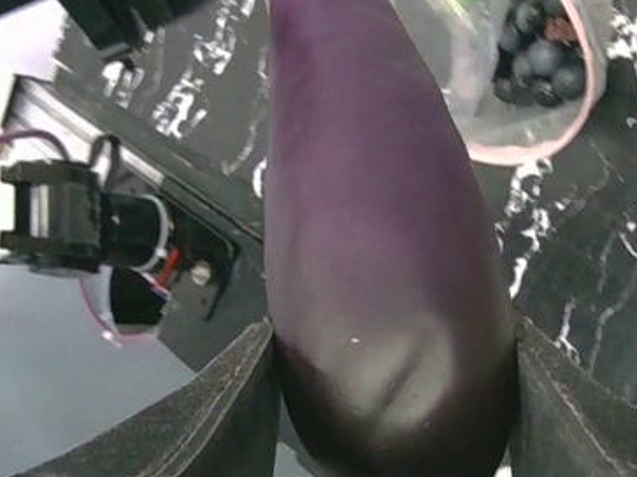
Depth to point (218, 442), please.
About 9.1 cm.
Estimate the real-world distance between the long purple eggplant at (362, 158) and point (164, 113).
About 58.8 cm.
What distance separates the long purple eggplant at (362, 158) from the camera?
About 14.0 cm.
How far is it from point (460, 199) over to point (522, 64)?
About 26.2 cm.
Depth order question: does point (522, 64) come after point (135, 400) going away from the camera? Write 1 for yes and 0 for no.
0
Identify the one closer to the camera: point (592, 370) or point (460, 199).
Point (460, 199).
